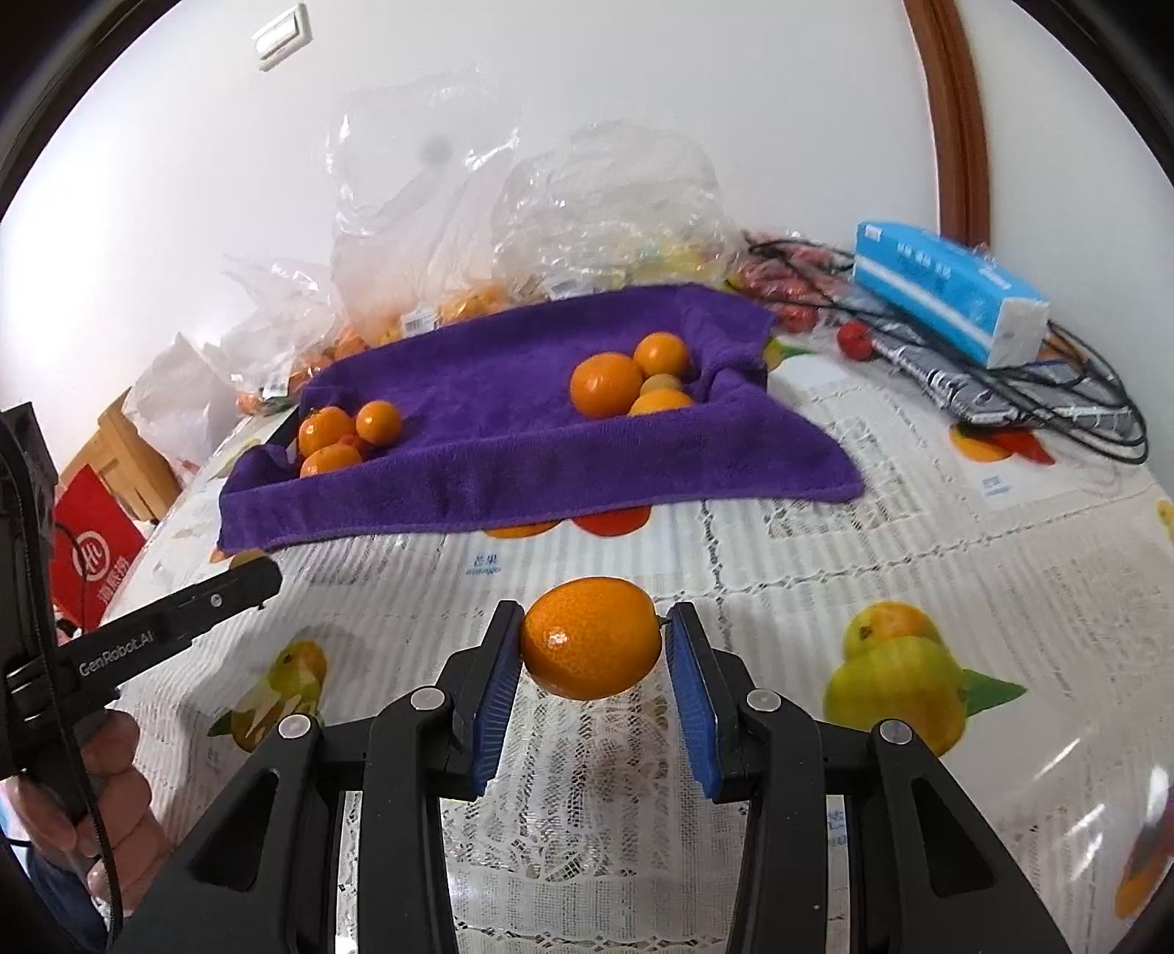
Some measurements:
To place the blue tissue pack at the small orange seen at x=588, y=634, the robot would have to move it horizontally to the left in the image.
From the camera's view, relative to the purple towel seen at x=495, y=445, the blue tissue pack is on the right.
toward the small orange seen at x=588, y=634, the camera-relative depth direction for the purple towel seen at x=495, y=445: closer
